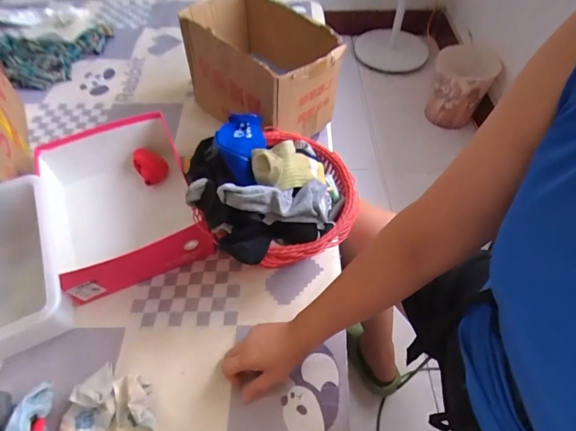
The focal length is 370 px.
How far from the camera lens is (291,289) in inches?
24.68

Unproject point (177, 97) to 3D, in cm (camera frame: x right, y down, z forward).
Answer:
(-28.1, -30.0, 94.8)

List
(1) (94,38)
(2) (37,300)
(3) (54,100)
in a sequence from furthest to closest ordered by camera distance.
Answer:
1. (1) (94,38)
2. (3) (54,100)
3. (2) (37,300)

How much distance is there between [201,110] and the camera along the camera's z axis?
3.200 feet

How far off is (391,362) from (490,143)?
0.69 metres

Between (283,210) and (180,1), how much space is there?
140.8cm

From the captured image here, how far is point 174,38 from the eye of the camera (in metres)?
1.12

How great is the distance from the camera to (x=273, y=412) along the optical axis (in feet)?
1.68

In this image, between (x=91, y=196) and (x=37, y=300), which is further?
(x=91, y=196)

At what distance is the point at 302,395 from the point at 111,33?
1147mm

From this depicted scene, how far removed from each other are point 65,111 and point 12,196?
37.4 centimetres

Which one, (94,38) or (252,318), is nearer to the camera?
(252,318)

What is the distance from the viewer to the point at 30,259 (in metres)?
0.65

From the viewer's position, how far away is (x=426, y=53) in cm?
186.6

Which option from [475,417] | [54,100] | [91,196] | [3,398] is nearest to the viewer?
[475,417]

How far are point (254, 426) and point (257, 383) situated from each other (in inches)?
2.10

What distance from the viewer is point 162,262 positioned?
612 mm

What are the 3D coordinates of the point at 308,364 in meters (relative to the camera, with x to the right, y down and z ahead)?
(0.030, 0.224, 0.558)

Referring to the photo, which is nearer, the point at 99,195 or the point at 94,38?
the point at 99,195

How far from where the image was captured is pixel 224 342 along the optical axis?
0.58 m

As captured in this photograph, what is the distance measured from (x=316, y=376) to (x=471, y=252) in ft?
0.95

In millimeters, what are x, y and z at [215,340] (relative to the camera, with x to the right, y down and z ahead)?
(-113, 195, 580)

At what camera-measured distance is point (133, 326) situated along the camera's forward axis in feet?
1.94
